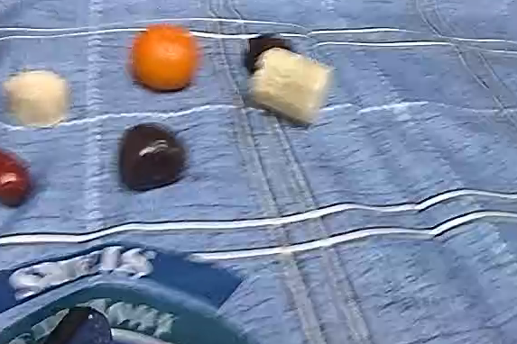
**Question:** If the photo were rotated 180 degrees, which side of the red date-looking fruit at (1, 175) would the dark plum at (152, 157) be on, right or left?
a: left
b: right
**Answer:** a

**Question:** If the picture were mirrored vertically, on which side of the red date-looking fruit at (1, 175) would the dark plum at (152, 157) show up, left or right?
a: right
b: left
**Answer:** a

